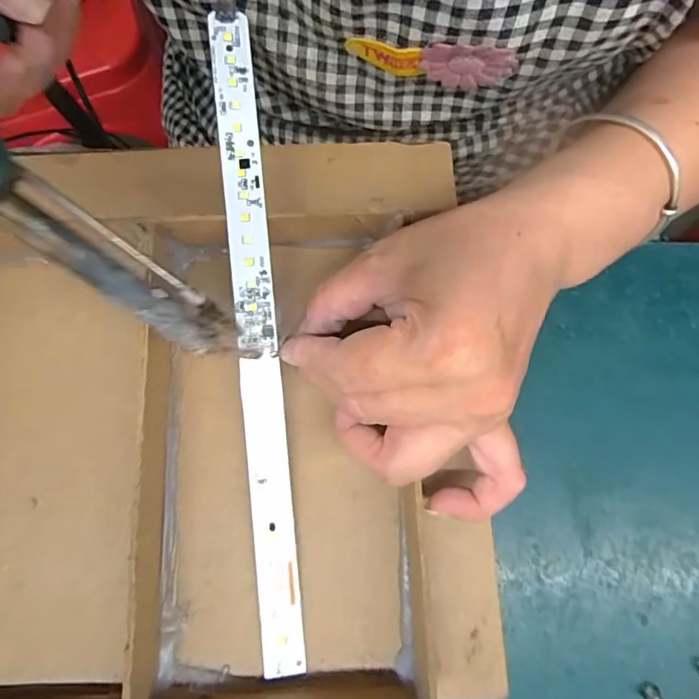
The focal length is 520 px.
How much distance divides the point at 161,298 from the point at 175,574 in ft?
0.42

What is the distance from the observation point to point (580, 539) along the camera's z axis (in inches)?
9.75

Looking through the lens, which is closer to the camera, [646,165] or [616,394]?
[646,165]

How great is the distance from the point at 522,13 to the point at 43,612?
311 mm

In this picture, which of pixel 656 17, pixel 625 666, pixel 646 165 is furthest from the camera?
pixel 625 666

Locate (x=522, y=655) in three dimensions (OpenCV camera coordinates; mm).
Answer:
(73, 126, 239)

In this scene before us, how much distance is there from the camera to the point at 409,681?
229 millimetres

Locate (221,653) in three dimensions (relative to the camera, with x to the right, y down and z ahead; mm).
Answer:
(-54, 125, 236)

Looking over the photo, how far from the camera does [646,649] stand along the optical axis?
24.2 cm

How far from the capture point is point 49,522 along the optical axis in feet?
0.80

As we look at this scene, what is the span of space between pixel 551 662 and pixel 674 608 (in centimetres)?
5.9

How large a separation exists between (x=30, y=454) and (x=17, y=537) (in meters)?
0.04

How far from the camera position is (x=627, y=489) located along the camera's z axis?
9.77 inches

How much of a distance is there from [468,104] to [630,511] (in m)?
0.20

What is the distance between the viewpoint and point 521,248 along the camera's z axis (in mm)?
191

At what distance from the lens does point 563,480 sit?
0.25 metres

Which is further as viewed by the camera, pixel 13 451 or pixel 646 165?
pixel 13 451

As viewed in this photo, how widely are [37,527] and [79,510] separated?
0.02 meters

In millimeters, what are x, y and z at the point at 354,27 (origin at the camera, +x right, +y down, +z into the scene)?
(2, -136, 203)

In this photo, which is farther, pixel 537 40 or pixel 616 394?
pixel 616 394

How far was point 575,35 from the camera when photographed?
0.618 ft

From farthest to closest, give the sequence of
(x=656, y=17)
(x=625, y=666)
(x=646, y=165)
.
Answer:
(x=625, y=666) → (x=646, y=165) → (x=656, y=17)

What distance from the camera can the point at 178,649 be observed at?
0.24m
